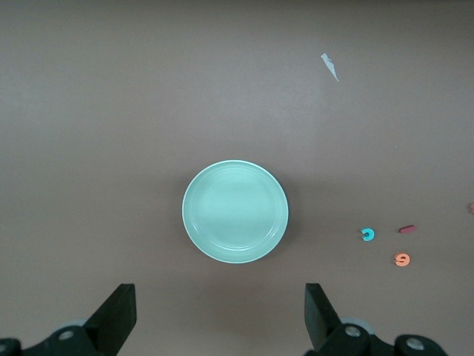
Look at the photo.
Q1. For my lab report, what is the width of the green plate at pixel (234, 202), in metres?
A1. Best guess: 0.196 metres.

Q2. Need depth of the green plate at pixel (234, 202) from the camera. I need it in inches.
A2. It's 21.6 inches away.

